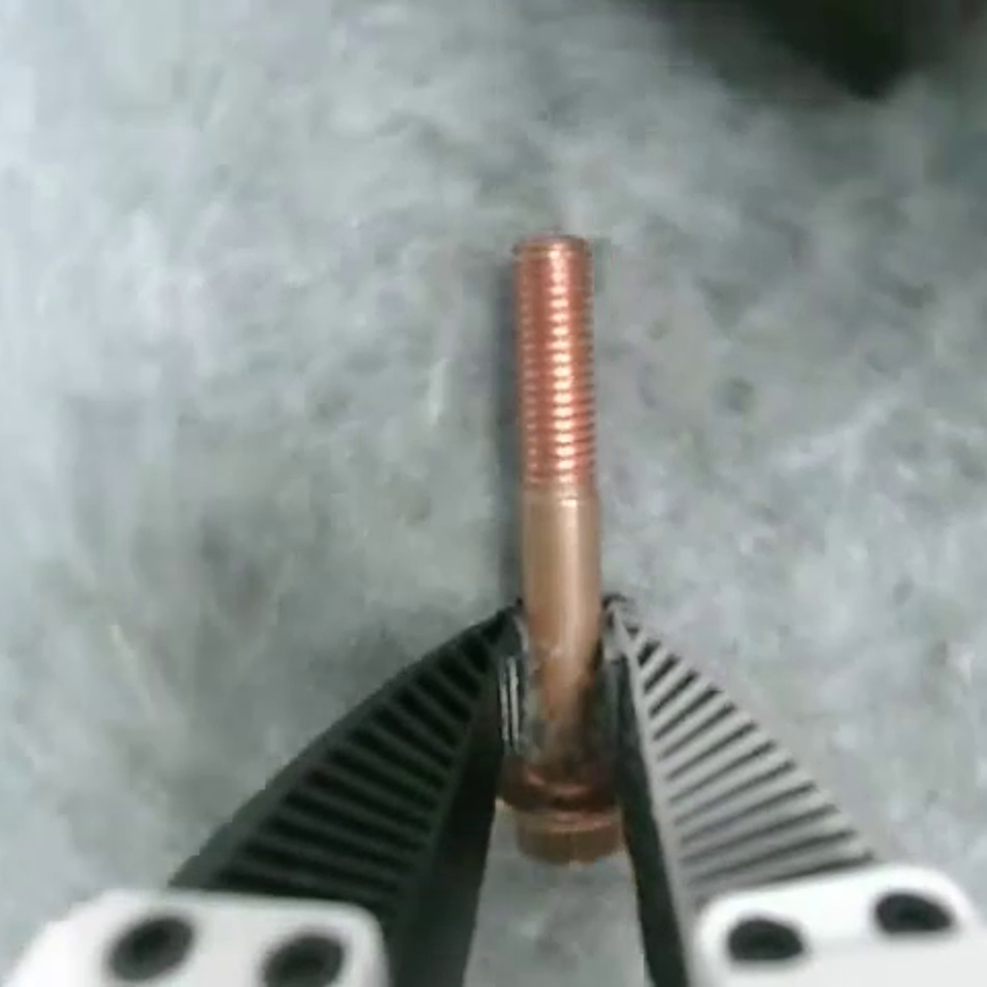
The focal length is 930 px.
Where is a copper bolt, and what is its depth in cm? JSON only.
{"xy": [560, 792], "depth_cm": 12.3}
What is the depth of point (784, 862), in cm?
8.1
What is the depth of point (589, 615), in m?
0.124
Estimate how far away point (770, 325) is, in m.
0.123
